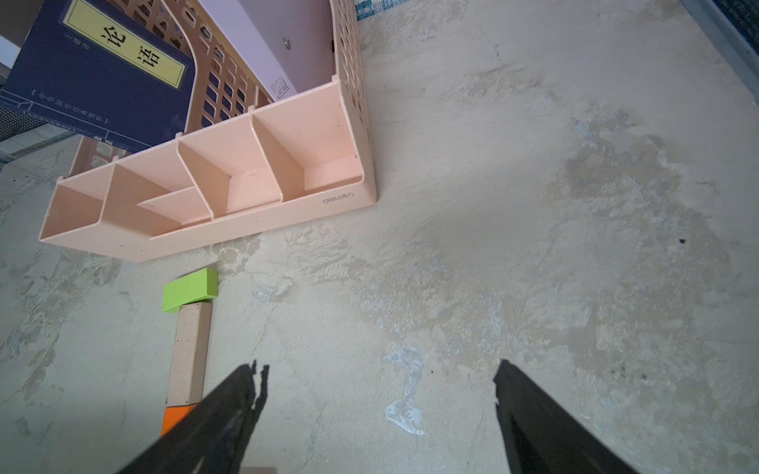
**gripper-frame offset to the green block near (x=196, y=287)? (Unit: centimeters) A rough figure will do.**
Left 20 centimeters, down 9 centimeters and forward 17 centimeters

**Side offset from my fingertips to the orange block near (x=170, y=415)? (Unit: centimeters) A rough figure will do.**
Left 20 centimeters

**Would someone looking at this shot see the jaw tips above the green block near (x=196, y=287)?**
No

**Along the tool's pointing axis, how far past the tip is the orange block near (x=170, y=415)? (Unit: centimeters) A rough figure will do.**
9 centimeters

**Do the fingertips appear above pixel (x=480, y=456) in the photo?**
Yes

